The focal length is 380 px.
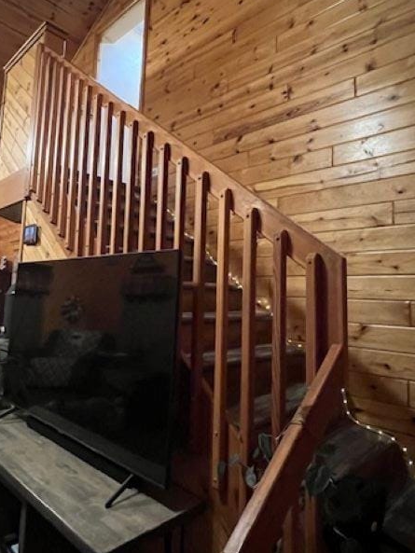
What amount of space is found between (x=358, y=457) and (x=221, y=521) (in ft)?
1.96

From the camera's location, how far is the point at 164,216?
1781mm

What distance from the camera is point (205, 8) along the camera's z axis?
10.6ft

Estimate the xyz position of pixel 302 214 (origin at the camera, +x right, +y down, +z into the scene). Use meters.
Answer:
(0.60, -0.39, 2.40)

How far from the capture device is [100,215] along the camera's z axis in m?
2.12

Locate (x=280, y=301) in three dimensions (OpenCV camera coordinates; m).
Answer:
(0.24, 0.08, 1.30)

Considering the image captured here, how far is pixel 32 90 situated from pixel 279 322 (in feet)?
10.2

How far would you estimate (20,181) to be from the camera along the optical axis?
116 inches

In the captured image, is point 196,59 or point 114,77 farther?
point 114,77

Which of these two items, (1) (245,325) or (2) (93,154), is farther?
(2) (93,154)

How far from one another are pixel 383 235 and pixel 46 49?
2873 millimetres

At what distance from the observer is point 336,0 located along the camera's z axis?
7.65 ft

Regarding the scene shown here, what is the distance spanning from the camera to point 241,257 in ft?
9.12

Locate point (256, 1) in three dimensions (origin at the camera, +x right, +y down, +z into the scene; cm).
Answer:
(38, -211, 280)

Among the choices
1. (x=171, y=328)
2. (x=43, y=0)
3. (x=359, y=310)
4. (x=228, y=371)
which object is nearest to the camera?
(x=171, y=328)

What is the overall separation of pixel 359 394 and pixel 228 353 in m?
0.78

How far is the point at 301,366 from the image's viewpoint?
218 centimetres

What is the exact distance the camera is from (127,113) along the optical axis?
81.7 inches

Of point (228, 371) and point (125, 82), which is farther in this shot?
point (125, 82)

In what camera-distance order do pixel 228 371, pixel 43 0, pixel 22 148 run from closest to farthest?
1. pixel 228 371
2. pixel 22 148
3. pixel 43 0

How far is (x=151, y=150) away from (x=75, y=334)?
97 cm

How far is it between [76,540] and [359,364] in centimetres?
158

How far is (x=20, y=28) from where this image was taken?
421cm
